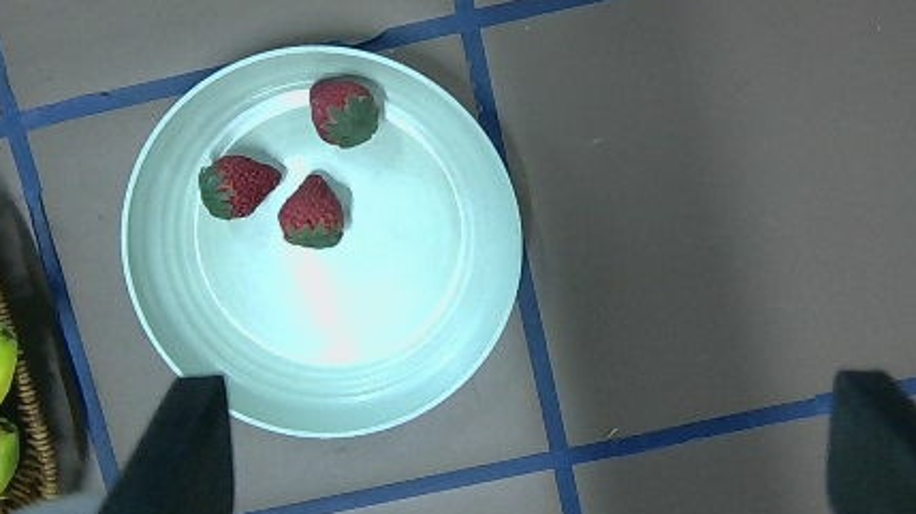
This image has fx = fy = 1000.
**Question:** How far ahead of your fingertips is the plate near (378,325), counting only the way the gripper faces?
a: 9.7 cm
b: 18.0 cm
c: 5.2 cm
d: 33.5 cm
**Answer:** d

**Question:** Quick one: lateral offset from the jaws to the plate?
a: left 5.9 cm
b: right 5.9 cm
**Answer:** a

